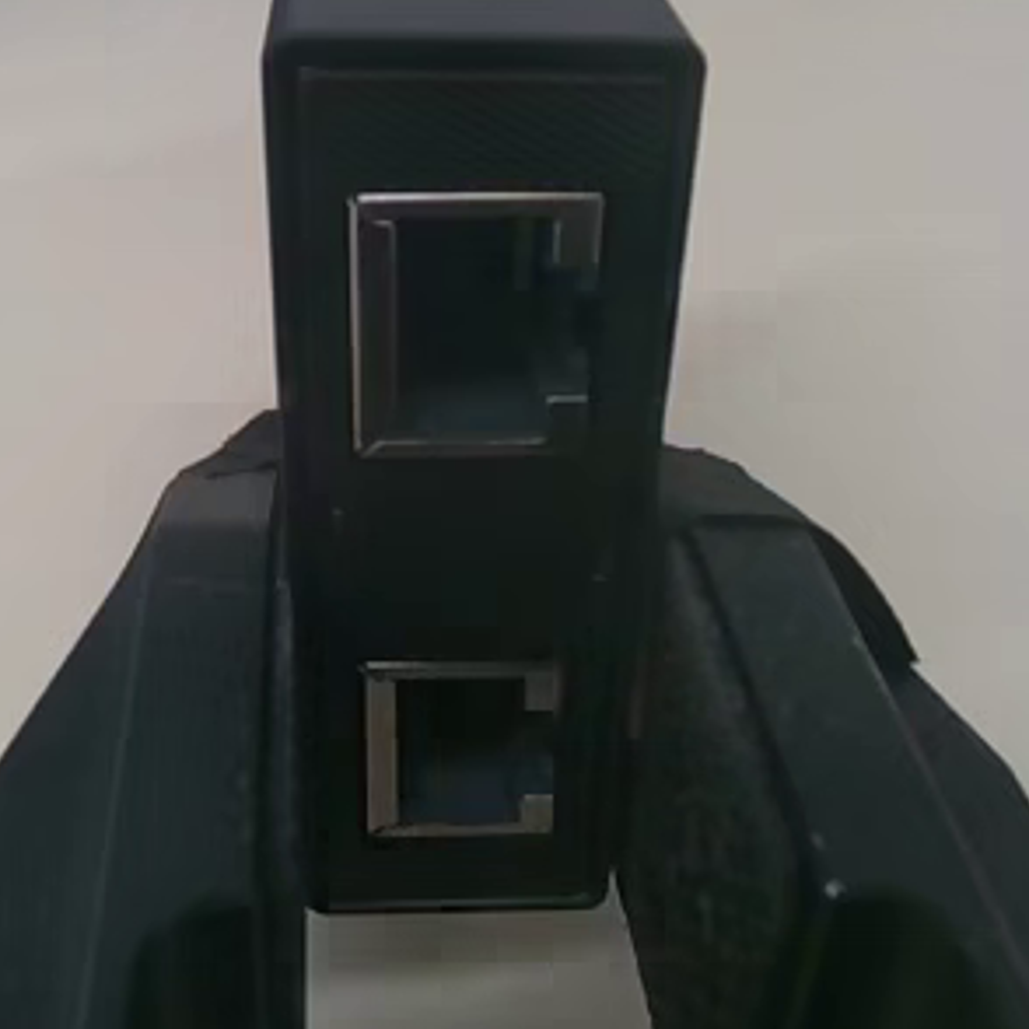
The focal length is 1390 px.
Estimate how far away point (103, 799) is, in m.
0.06
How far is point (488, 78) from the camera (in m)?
0.07
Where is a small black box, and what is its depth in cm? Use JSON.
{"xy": [481, 64], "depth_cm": 6.6}
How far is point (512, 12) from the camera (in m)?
0.07
